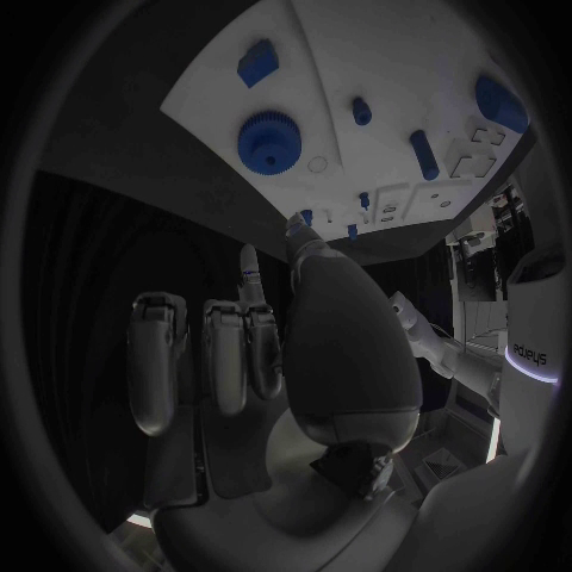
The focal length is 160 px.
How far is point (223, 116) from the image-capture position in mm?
101

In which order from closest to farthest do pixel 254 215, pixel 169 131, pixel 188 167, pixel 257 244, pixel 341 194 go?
pixel 169 131 < pixel 188 167 < pixel 341 194 < pixel 254 215 < pixel 257 244

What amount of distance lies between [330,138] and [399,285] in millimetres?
1464

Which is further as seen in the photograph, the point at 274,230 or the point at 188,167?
the point at 274,230

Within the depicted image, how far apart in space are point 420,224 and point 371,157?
0.294 metres

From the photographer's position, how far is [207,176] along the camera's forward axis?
0.172 meters

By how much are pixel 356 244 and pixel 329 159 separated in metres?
0.332

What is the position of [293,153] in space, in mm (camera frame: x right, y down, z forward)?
(11, -102, 134)

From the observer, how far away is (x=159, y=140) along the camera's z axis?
0.346 ft

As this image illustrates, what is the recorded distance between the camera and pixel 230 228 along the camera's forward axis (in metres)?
0.305

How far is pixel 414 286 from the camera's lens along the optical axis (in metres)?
1.129

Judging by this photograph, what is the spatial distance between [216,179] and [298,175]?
0.105 metres

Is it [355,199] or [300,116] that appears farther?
[355,199]

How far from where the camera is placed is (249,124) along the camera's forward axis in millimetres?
108

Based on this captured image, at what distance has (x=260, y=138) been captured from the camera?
4.55 inches

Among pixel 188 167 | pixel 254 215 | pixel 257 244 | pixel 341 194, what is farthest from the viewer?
pixel 257 244

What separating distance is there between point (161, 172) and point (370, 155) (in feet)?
0.790

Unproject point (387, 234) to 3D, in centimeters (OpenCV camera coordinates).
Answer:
(28.1, -10.9, 36.4)

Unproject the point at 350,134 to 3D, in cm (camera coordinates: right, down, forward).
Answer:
(6.1, -10.9, 11.1)

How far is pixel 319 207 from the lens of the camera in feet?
0.837

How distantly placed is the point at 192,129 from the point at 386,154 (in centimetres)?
19.2

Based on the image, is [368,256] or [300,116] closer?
[300,116]

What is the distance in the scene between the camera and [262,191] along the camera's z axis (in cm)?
20.9
